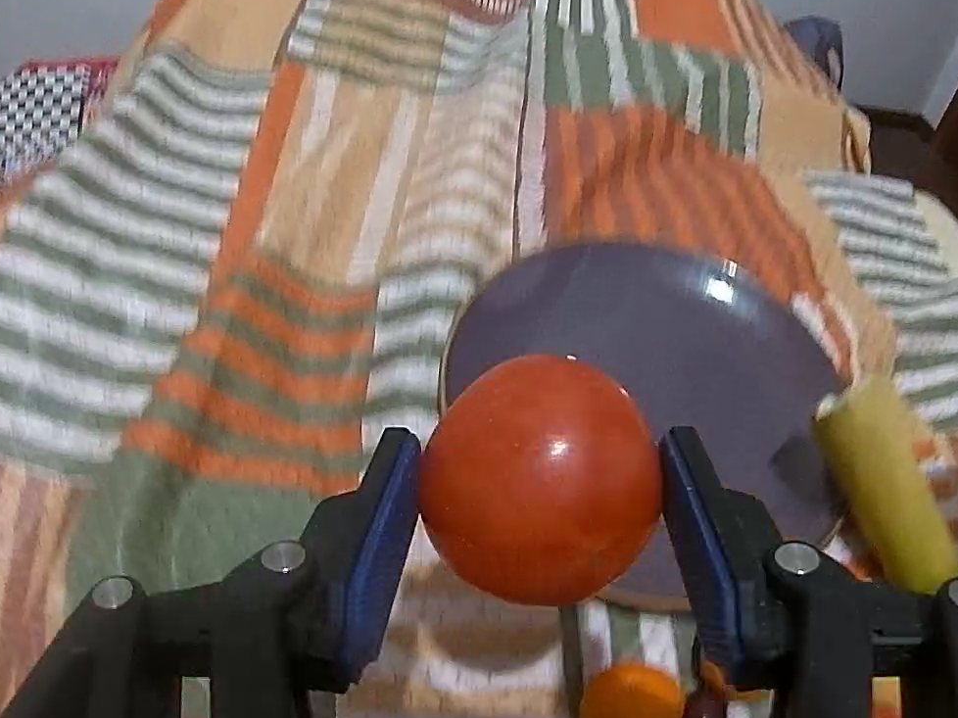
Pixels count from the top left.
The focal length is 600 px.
need width of the glossy round red tomato-like fruit at [539, 495]
Reply in plain English. 4.5 centimetres, roughly.
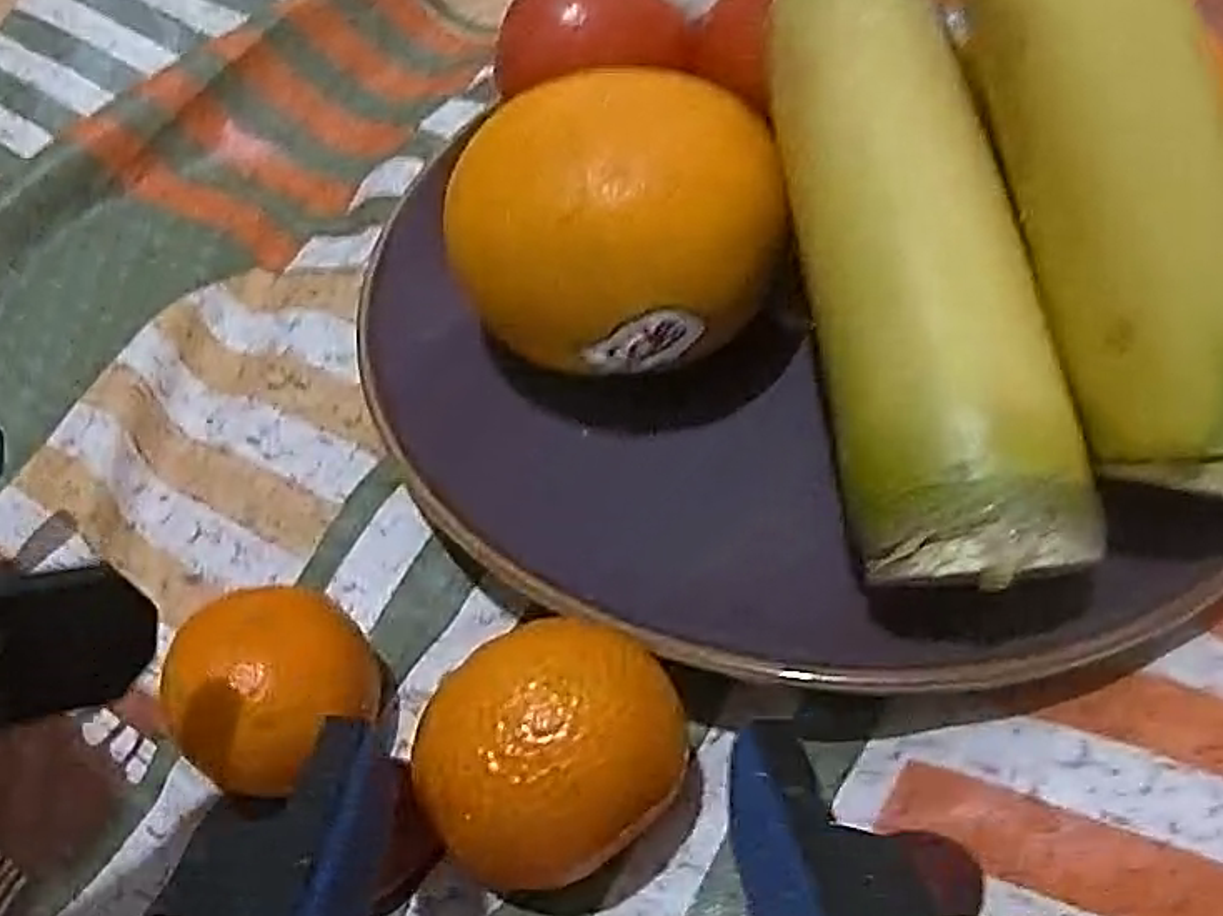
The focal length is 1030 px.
need width of the orange at [547, 746]
Reply in plain English. 3.6 centimetres, roughly.
